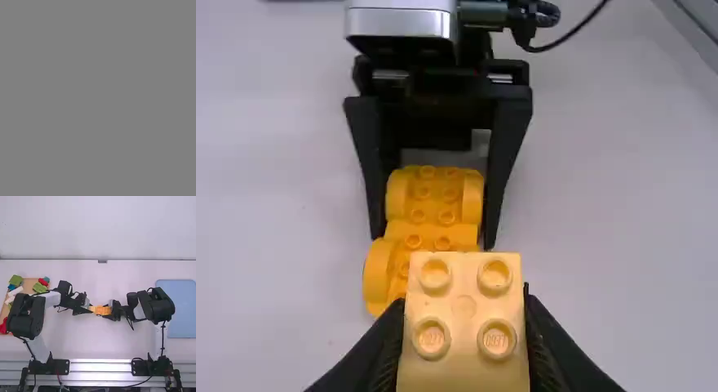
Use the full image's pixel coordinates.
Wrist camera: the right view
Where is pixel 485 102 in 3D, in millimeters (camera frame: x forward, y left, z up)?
(175, -12, 53)

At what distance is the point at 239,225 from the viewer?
0.20 metres

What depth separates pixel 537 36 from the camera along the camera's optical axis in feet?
1.13

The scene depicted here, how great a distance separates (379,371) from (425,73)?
15.2 cm

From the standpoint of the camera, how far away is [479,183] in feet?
0.58

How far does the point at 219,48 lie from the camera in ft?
1.08

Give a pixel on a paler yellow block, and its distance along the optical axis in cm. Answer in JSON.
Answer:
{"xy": [465, 359], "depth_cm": 7.8}

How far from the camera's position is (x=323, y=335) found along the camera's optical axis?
0.17m

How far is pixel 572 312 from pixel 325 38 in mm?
357

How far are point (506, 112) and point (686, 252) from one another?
143 millimetres

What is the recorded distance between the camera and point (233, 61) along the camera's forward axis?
1.030 feet

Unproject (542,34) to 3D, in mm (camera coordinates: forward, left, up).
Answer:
(347, -87, 180)

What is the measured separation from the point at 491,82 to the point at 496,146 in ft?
0.12

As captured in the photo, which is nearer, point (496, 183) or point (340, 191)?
point (496, 183)

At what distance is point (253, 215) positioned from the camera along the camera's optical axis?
8.24 inches

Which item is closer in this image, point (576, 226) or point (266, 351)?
point (266, 351)

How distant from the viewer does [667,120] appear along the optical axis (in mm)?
268

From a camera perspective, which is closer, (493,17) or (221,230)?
(493,17)
